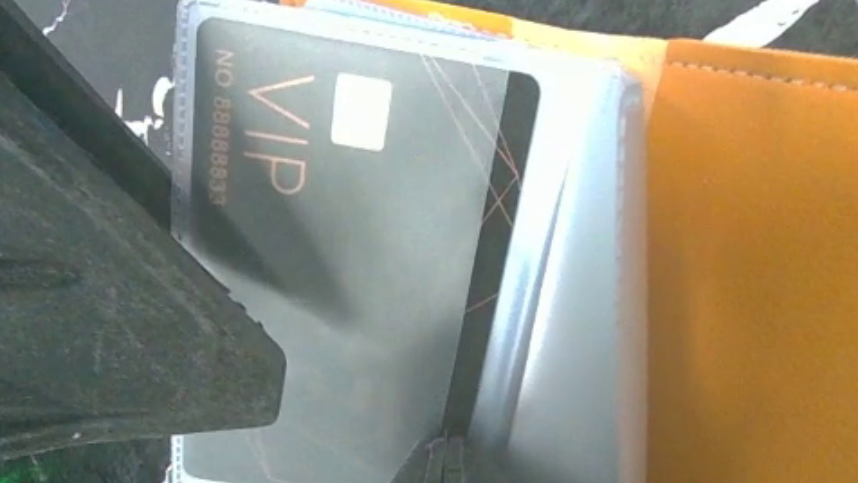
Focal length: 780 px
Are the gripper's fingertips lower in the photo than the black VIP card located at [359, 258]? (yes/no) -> Yes.
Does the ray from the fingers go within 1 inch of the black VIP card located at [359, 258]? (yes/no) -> No.
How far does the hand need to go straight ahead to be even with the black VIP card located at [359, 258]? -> Still 2 centimetres.
